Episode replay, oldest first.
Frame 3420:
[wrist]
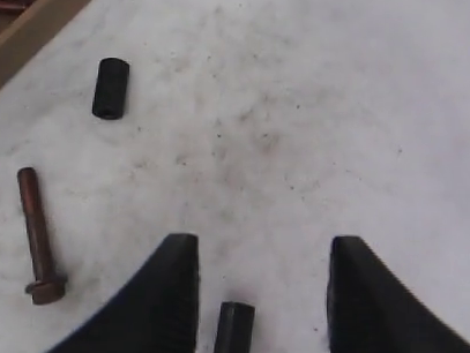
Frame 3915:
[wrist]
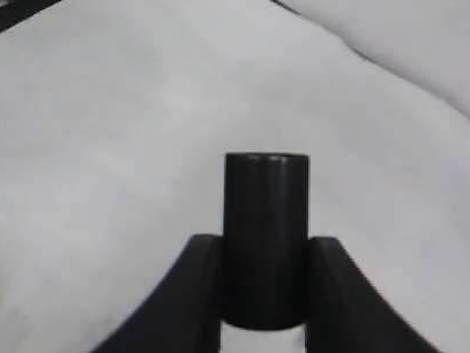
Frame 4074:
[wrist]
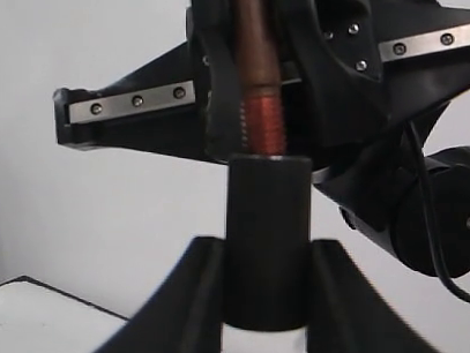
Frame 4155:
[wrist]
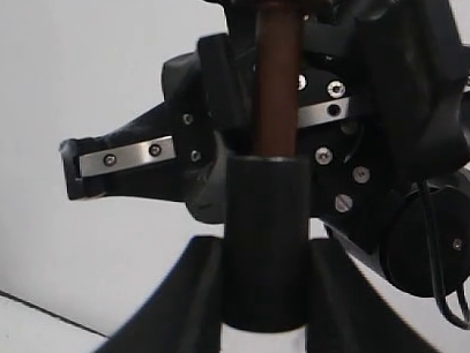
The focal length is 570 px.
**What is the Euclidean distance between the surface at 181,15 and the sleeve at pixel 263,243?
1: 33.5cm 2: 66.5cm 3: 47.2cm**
2

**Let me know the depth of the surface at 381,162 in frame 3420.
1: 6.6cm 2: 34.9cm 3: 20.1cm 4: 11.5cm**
2

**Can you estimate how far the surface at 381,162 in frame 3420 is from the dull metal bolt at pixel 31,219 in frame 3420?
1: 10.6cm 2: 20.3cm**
2

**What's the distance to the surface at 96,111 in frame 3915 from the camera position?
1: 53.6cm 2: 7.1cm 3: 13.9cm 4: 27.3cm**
1

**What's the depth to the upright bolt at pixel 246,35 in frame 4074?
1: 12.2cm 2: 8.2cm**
1

